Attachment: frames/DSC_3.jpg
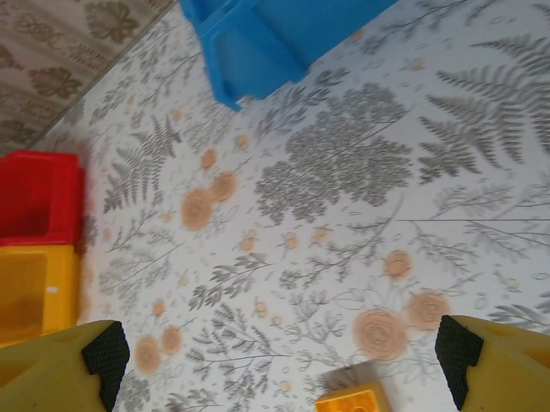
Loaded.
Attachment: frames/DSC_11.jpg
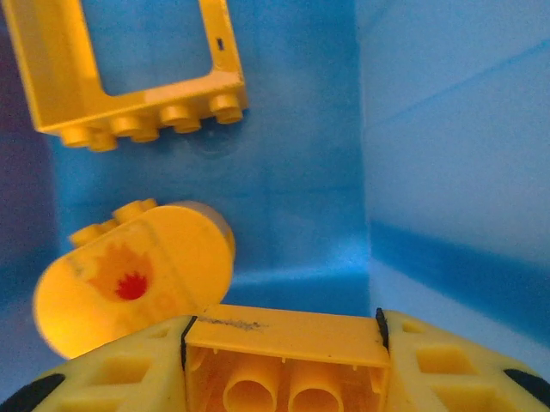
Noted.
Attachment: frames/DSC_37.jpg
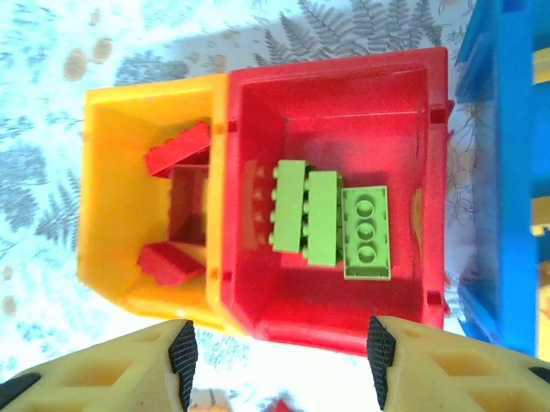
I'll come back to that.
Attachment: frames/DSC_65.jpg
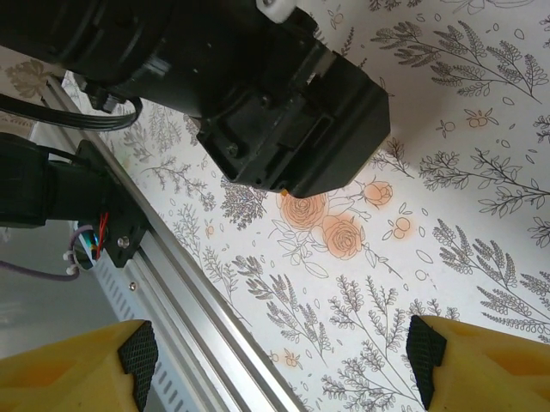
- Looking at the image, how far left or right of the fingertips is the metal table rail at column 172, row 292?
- 10.5 cm to the left
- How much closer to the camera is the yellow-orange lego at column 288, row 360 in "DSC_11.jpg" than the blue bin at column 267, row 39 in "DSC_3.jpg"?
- 18.1 cm
